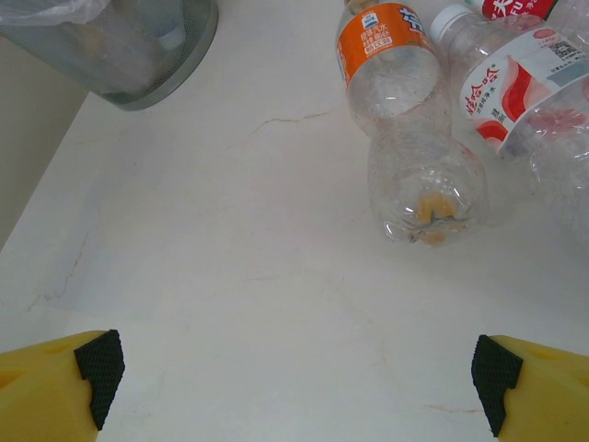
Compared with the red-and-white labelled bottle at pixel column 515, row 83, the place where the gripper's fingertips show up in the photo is lower.
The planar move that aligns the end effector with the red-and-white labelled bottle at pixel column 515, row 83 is 12.6cm to the right and 5.0cm up.
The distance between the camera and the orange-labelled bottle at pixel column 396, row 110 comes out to 24.3cm.
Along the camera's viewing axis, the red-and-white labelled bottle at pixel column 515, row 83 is 20.7cm out.
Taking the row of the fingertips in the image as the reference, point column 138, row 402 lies below it.
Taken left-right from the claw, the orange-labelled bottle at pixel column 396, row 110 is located 6.7cm to the right.
